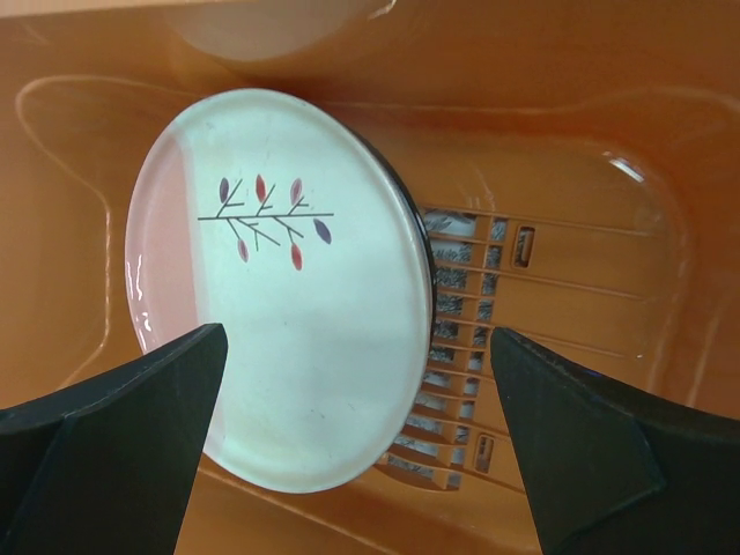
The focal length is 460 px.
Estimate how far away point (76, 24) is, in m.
0.175
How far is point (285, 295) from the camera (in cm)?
22.9
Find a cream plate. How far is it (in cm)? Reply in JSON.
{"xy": [271, 230], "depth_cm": 22.7}
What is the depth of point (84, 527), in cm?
7.7
